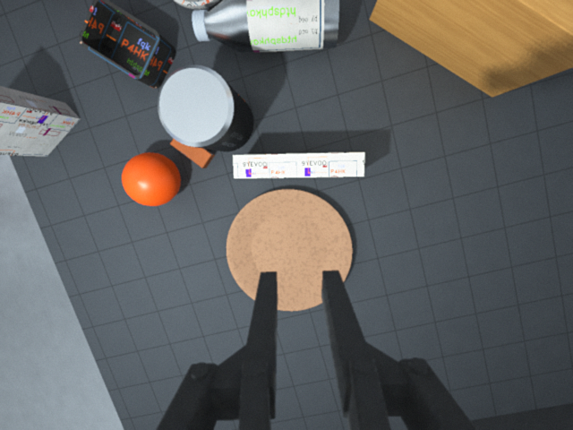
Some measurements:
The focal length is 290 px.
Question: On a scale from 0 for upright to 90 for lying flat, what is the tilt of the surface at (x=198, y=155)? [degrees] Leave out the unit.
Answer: 90

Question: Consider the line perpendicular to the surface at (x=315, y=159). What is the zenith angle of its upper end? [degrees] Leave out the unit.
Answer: 0

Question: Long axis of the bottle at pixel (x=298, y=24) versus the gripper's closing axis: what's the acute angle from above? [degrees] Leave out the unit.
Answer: 0

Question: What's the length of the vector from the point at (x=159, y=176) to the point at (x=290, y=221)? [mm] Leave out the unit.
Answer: 171

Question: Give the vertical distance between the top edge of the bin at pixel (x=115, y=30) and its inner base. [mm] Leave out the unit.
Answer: 37

